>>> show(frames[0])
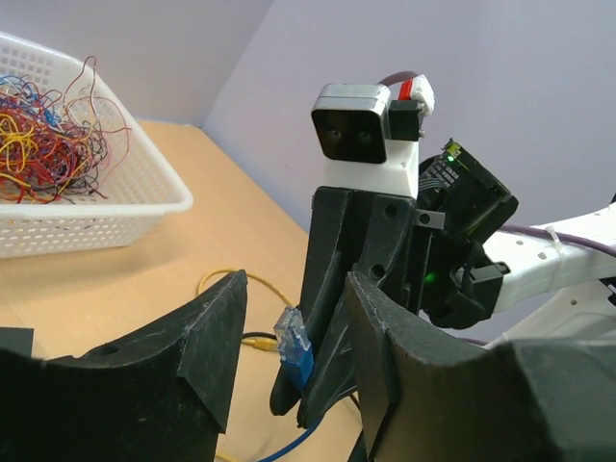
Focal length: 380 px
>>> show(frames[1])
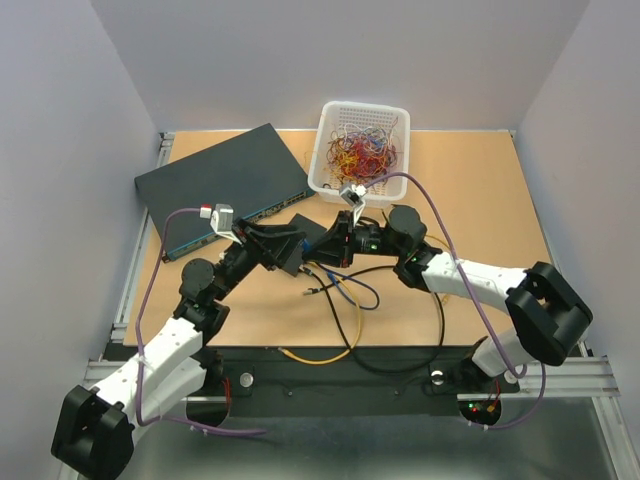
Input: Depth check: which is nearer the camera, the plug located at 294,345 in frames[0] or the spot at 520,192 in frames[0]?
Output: The plug located at 294,345 in frames[0].
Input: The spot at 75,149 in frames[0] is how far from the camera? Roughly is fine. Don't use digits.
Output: Forty-nine centimetres.
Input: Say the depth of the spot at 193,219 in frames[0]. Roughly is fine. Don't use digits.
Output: Sixty-three centimetres.
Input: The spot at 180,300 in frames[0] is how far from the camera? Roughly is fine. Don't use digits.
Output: Forty-eight centimetres.
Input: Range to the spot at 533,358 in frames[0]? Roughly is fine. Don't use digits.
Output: Three centimetres.
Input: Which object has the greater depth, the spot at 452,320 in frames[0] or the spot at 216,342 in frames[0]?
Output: The spot at 452,320 in frames[0].
